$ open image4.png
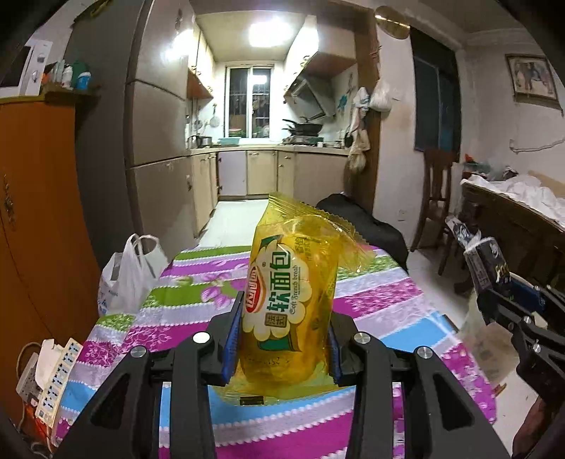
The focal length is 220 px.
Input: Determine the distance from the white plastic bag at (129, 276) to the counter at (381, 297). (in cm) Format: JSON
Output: {"value_cm": 68.8}
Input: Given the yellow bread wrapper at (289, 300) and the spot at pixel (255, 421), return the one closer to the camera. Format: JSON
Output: {"value": "yellow bread wrapper at (289, 300)"}
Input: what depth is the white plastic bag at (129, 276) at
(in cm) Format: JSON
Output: {"value_cm": 54.3}
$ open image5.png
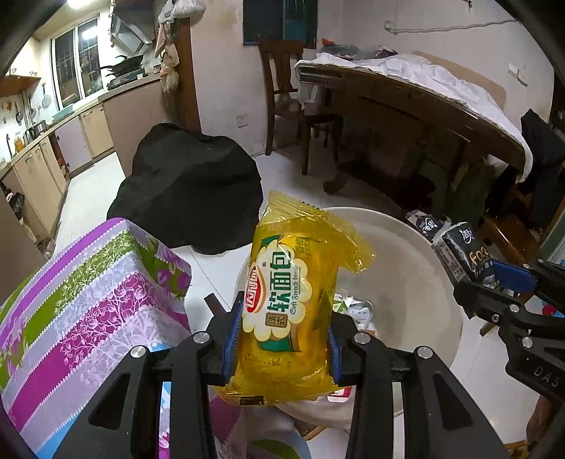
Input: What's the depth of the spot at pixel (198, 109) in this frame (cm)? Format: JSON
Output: {"value_cm": 107.0}
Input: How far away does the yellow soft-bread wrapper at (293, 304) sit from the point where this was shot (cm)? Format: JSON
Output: {"value_cm": 8.2}
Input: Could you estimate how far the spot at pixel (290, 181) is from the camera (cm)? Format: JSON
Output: {"value_cm": 134.8}
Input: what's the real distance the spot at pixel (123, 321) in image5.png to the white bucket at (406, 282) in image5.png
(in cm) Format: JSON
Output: {"value_cm": 37.2}
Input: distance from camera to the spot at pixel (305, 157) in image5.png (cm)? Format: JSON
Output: {"value_cm": 132.7}
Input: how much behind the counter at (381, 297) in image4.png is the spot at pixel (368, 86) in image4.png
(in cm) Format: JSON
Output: {"value_cm": 83.9}
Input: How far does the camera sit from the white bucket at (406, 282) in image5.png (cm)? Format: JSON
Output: {"value_cm": 24.6}
